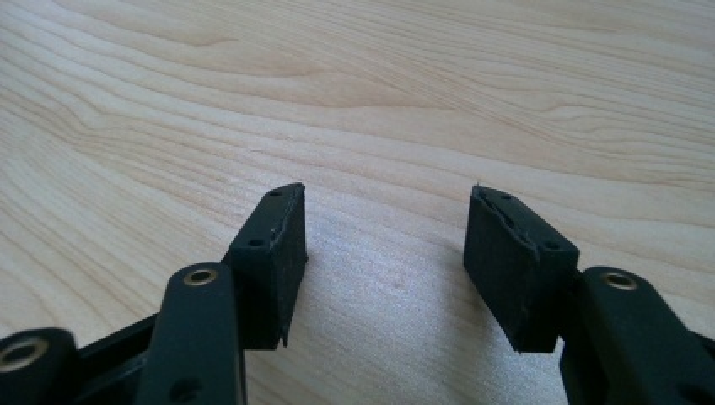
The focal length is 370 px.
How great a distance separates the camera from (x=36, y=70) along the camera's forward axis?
0.521ft

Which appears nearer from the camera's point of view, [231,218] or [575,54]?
[231,218]

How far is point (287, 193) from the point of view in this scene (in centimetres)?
8.9

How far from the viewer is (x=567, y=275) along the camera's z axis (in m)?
0.068

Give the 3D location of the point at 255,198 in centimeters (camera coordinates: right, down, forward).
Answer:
(-3.3, -0.1, 12.1)

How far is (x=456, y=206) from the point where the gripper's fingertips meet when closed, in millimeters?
25

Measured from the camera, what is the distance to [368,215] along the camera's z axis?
4.63 inches

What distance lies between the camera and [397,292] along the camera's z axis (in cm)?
10.3

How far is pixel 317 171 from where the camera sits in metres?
0.128

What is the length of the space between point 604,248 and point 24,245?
176 mm

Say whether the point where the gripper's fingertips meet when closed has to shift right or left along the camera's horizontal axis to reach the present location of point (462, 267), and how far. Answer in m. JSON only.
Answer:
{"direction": "right", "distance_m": 0.022}

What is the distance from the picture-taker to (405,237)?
11.3 centimetres

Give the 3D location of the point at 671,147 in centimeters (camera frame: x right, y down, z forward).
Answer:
(11.8, -2.0, 13.6)

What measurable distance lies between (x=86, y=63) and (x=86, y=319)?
124 millimetres

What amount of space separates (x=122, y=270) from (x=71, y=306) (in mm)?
15

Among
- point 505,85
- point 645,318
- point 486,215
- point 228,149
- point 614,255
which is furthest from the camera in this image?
point 505,85

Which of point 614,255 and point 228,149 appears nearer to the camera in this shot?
point 614,255

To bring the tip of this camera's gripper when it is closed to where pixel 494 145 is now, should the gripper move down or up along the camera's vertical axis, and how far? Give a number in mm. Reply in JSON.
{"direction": "up", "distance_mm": 27}

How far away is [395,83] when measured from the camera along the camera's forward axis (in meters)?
0.156

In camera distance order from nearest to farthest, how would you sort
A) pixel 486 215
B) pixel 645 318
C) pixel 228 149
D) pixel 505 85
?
pixel 645 318, pixel 486 215, pixel 228 149, pixel 505 85

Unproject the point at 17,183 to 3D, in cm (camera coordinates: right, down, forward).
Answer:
(-11.5, -0.6, 12.3)

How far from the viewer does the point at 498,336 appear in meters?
0.096

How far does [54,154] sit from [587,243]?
18.4 centimetres

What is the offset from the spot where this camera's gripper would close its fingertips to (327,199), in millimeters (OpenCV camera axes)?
(-18, -7, 9)

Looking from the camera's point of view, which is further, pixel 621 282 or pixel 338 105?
pixel 338 105

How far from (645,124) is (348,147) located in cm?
11.8

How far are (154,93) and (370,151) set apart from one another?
94 millimetres
